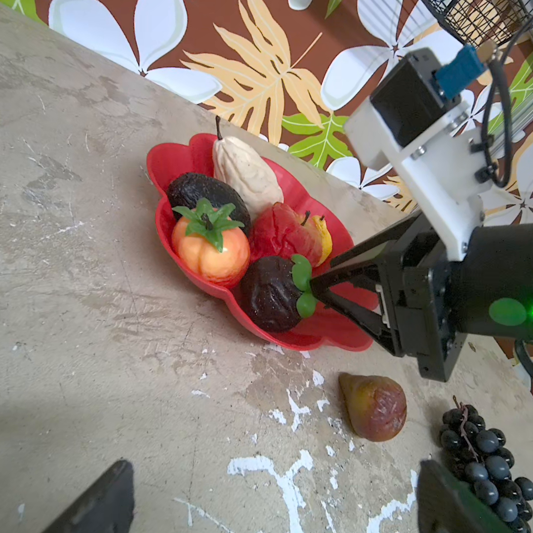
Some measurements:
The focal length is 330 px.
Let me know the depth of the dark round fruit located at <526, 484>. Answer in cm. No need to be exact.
Approximately 31 cm
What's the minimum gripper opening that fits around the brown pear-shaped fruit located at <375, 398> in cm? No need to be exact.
Approximately 5 cm
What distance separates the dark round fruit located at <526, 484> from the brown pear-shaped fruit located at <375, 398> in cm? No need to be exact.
Approximately 18 cm
